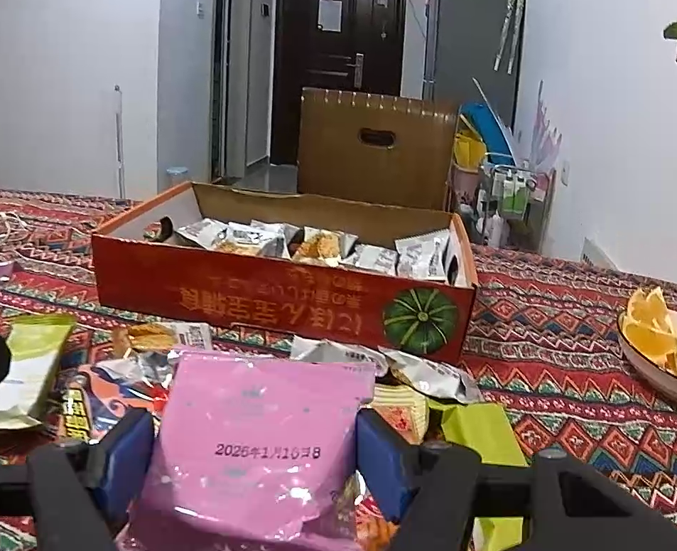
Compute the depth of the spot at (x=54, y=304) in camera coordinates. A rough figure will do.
Roughly 0.4 metres

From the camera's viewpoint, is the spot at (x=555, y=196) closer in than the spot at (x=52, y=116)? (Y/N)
Y

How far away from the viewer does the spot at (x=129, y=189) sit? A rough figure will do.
Roughly 2.9 metres

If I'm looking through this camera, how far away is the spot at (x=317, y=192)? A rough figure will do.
Roughly 1.3 metres

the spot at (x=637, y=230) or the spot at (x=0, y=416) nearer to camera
The spot at (x=0, y=416)

